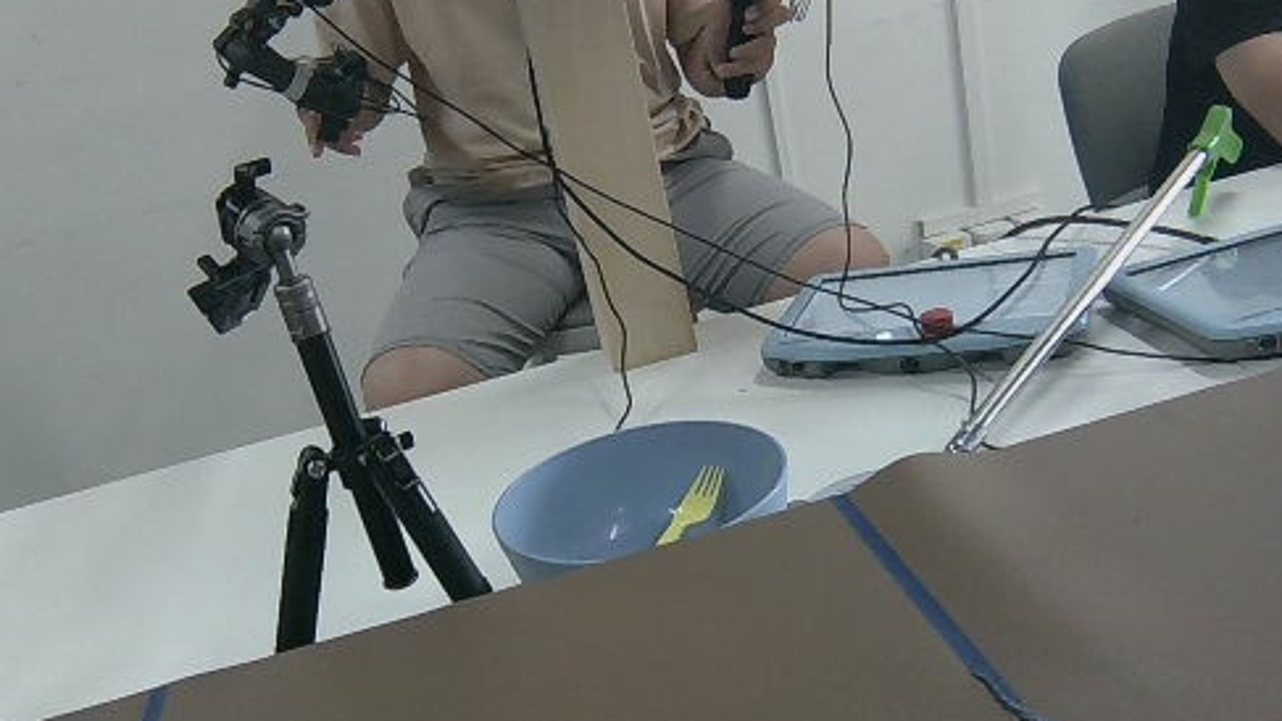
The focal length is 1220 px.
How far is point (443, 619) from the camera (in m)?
0.681
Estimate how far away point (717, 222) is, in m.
1.520
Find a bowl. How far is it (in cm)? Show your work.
Location: (593, 503)
Endpoints: (493, 529), (782, 449)
Size in pixels = √((782 - 493)² + (529 - 449)²) = 300 px
Actual size ≈ 19.8 cm
Distance from the camera = focal length × actual size / size in pixels = 1220 × 19.8 / 300 = 80.5 cm
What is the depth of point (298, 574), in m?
0.731
